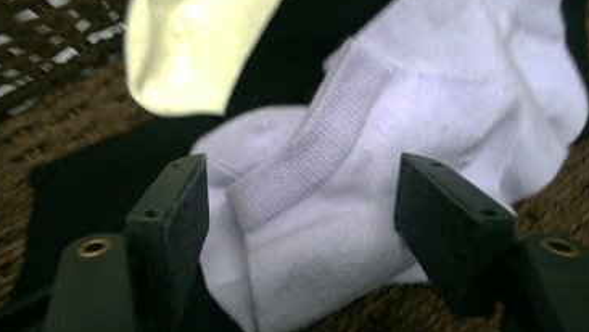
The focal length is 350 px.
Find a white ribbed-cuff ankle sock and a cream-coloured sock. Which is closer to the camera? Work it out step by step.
White ribbed-cuff ankle sock: at (377, 150), depth ≈ 10.4 cm
Cream-coloured sock: at (192, 39), depth ≈ 15.5 cm
Compare the depths: 10.4 < 15.5
Answer: white ribbed-cuff ankle sock
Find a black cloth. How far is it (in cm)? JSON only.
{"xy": [89, 192], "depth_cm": 13.6}
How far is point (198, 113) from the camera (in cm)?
14.4
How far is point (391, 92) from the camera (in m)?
0.112
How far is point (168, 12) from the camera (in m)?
0.154
